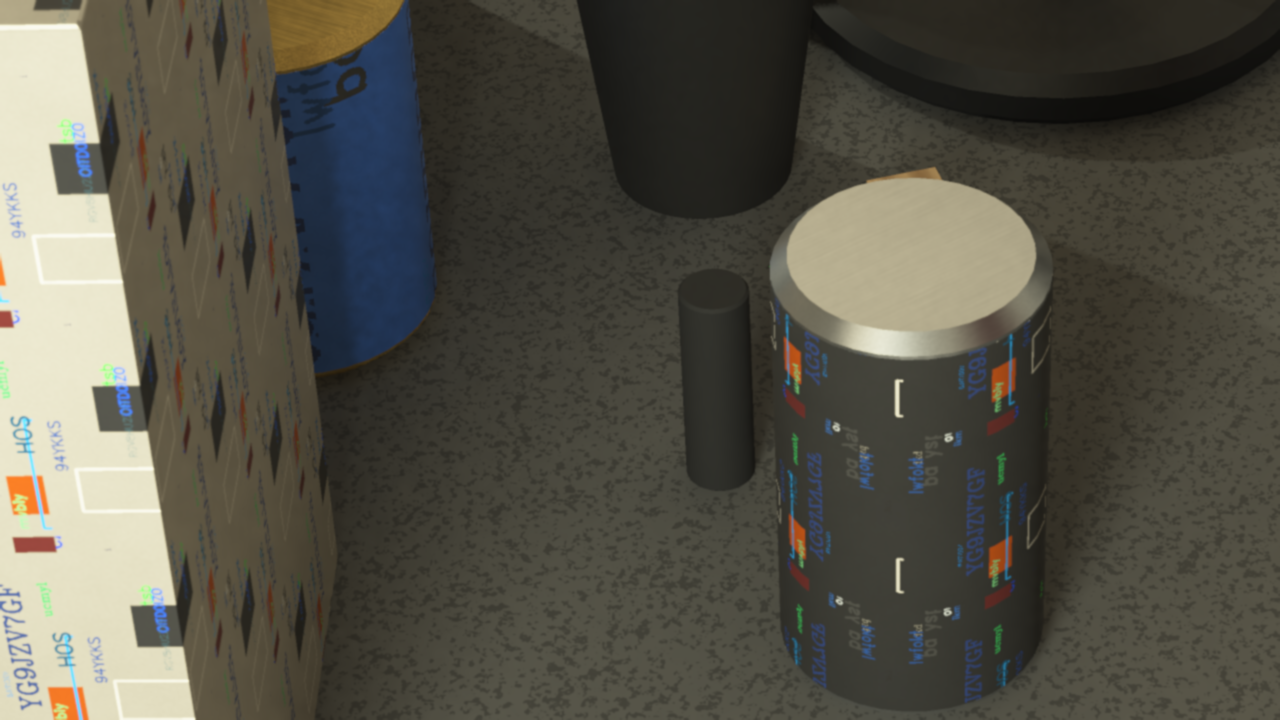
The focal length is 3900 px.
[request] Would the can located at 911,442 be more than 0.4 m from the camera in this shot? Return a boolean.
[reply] True
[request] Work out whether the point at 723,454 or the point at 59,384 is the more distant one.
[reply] Looks like the point at 723,454.
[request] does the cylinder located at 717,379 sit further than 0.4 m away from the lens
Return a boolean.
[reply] True
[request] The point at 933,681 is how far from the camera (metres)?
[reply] The point at 933,681 sits about 0.950 m away.
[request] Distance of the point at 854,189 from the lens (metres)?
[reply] Approximately 0.927 m.
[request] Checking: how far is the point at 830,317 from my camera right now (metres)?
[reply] Maybe 0.891 m.
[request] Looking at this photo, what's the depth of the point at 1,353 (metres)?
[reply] The point at 1,353 sits about 0.738 m away.
